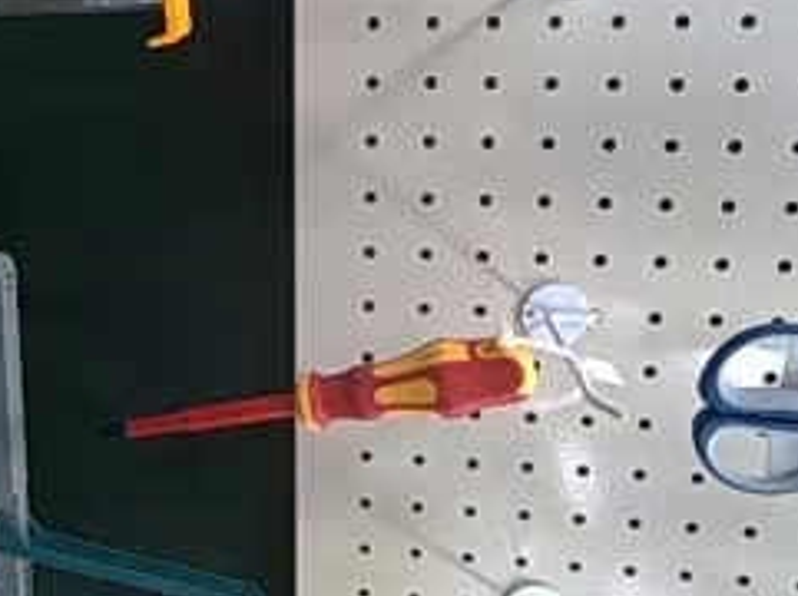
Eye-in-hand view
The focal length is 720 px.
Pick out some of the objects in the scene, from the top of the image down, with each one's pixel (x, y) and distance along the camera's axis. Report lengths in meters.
1. white pegboard hook: [557, 306], 0.363 m
2. red and yellow screwdriver: [445, 375], 0.295 m

